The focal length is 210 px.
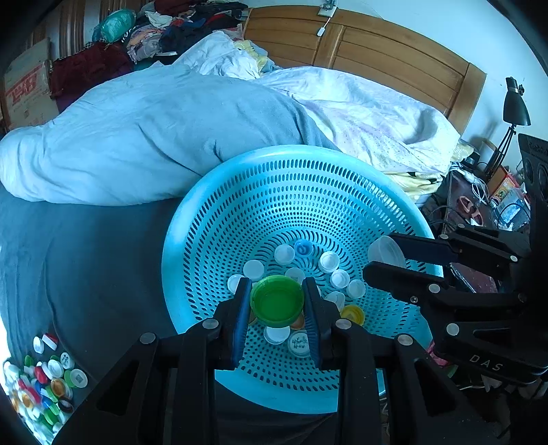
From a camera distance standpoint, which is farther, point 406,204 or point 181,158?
point 181,158

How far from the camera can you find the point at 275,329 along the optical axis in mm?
268

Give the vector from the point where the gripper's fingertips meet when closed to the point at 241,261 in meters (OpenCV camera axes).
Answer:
(-0.052, 0.013, 0.204)

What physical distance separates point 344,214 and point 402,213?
113 millimetres

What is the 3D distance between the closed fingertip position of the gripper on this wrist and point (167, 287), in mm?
127

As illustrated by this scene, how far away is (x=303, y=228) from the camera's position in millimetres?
382

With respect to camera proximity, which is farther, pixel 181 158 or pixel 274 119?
pixel 274 119

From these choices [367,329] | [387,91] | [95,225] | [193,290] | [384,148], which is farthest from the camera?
[387,91]

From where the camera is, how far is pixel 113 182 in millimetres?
366

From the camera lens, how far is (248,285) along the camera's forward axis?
0.380 feet

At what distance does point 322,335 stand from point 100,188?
1.714 ft

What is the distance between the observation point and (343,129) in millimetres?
442

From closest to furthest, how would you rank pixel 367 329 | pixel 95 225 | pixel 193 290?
1. pixel 193 290
2. pixel 367 329
3. pixel 95 225

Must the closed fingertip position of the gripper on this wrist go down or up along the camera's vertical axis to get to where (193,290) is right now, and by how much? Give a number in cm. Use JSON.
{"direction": "down", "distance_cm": 3.3}

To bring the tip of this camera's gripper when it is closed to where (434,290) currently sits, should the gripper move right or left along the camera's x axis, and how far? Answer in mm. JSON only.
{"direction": "right", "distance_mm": 86}

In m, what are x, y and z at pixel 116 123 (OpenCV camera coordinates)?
(-0.512, -0.350, 0.476)

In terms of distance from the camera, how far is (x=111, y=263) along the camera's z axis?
29.6cm

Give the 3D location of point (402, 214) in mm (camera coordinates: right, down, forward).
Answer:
(209, -27, 297)

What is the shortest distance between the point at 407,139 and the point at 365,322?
51.8cm

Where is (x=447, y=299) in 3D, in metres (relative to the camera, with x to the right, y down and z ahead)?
(0.088, 0.035, 0.075)

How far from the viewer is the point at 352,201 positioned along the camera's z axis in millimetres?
366

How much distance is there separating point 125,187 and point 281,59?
1.147 metres

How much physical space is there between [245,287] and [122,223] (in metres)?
0.385

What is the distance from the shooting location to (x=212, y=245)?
303mm

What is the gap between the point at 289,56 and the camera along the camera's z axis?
0.907 metres

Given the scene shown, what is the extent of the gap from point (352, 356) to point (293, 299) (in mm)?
60

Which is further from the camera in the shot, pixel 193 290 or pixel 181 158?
pixel 181 158
